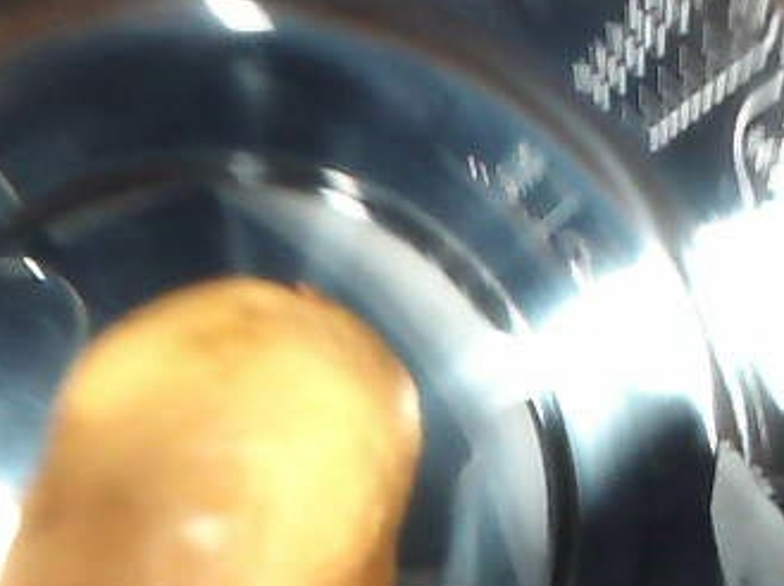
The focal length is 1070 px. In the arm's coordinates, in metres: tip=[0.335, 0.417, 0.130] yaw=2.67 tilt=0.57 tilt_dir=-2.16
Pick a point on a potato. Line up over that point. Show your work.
Potato: at (196, 558)
Going straight down, the gripper lands at: (344, 499)
Gap right in the image ~ -0.020 m
Gap up in the image ~ -0.008 m
Image right, in the arm's axes = (cos(yaw), sin(yaw)) = (cos(2.67), sin(2.67)) = (-0.891, 0.454)
Image up, in the arm's axes = (-sin(yaw), cos(yaw)) = (-0.454, -0.891)
Move = gap right * image right + gap up * image up = -0.020 * (-0.891, 0.454) + (-0.008) * (-0.454, -0.891) = (0.021, -0.002) m
Goal = tip + move = (0.335, 0.417) + (0.021, -0.002) = (0.356, 0.415) m
Distance to move = sqrt(0.021**2 + (-0.002)**2) = 0.021 m
Lined up before the move (within 0.02 m)? 0.021 >= 0.02, so no
